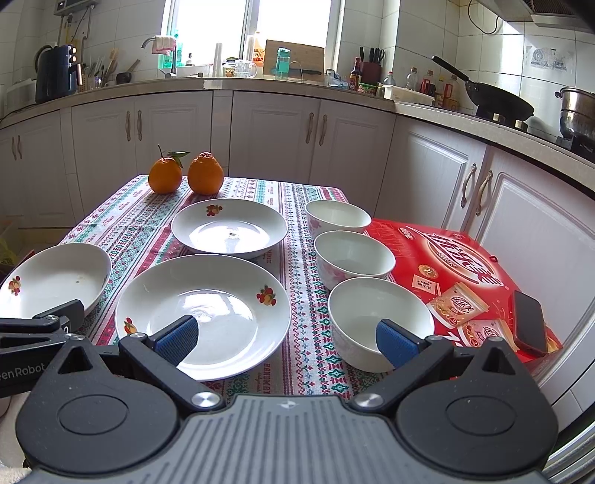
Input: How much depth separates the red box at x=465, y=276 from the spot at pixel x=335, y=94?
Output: approximately 581 millimeters
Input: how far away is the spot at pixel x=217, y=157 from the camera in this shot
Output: approximately 1172 millimeters
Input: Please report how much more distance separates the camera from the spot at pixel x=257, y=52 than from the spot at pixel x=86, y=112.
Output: approximately 363 millimeters
